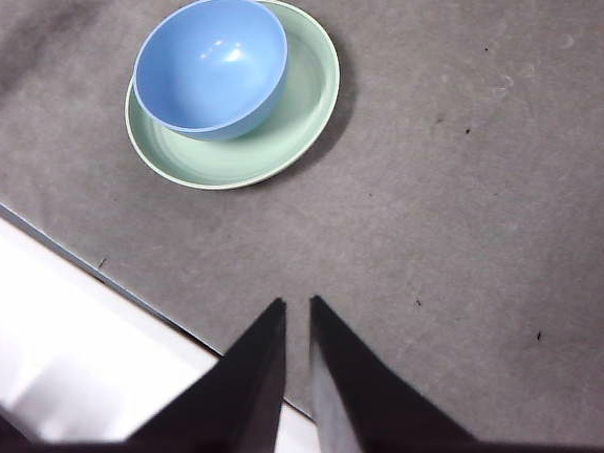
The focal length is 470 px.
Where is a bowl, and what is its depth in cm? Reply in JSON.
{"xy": [209, 69], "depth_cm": 44.6}
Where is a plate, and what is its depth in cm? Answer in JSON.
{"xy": [251, 158], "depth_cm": 40.9}
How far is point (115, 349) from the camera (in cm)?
38.1
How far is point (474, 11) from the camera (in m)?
0.431
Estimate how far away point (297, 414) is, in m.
0.337
